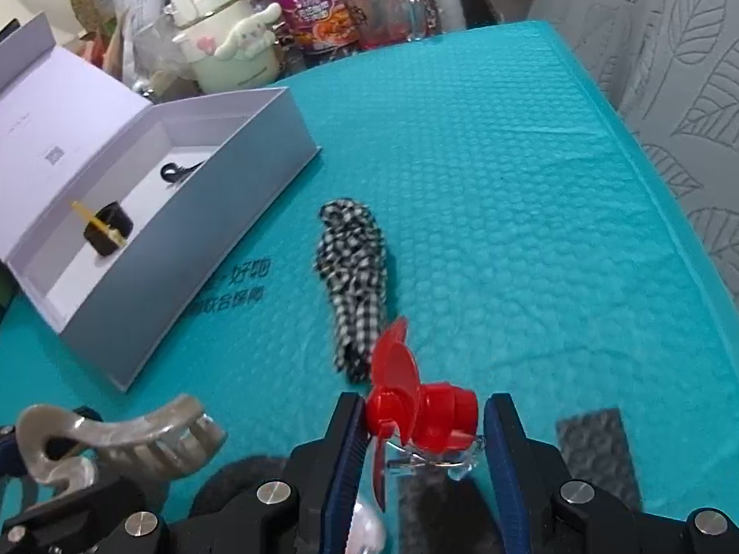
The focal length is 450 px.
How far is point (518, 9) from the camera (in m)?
2.528
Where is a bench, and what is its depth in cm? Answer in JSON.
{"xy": [508, 197], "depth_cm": 23.3}
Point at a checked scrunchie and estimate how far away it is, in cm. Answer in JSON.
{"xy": [354, 263], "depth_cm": 20.5}
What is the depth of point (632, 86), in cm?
40.1
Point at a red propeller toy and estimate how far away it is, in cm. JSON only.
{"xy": [417, 406], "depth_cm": 11.3}
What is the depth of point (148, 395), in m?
0.214
